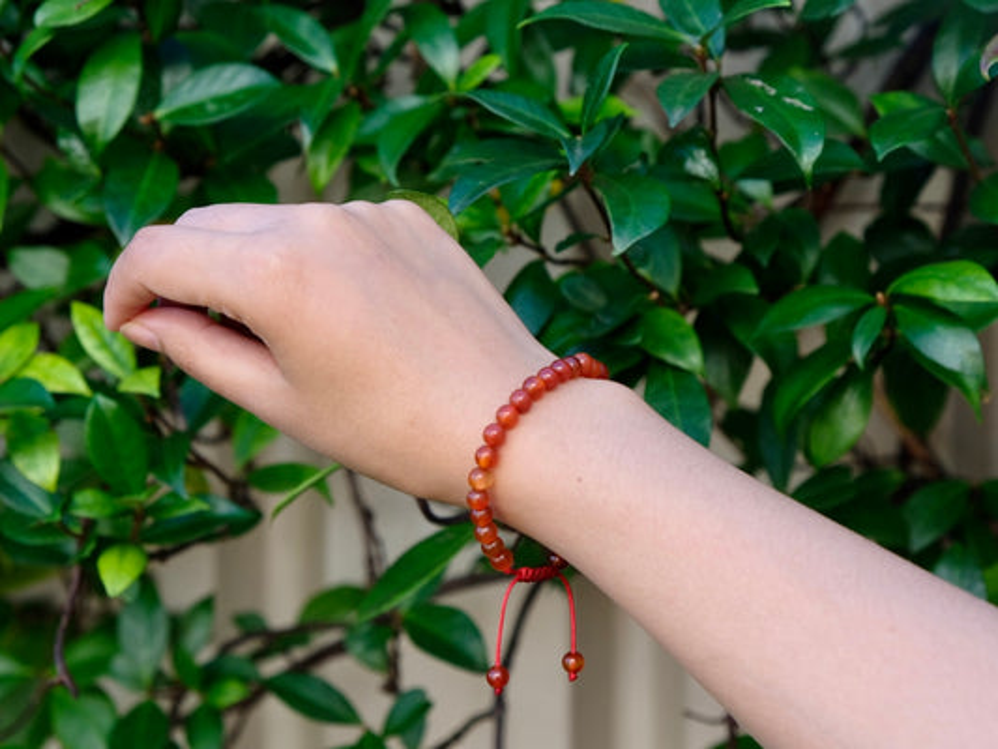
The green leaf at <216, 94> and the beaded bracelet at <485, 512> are 0.20 m apart.
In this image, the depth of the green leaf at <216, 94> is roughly 0.60 m.
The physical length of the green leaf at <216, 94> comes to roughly 0.04 m.
